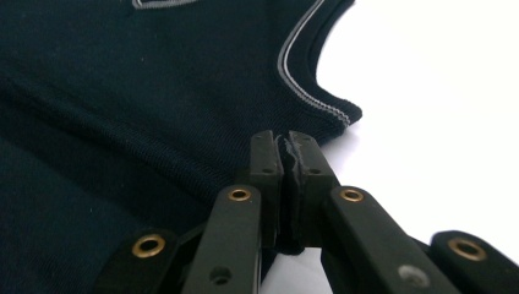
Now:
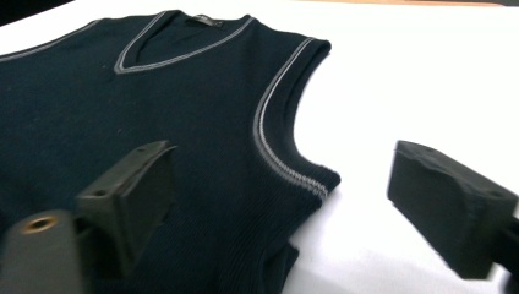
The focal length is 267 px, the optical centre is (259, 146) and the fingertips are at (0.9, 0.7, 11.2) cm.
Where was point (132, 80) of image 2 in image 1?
[152, 15]
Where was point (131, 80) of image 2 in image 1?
[151, 15]
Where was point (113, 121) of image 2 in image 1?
[135, 52]
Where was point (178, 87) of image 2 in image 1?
[198, 29]
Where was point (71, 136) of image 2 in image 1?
[96, 64]
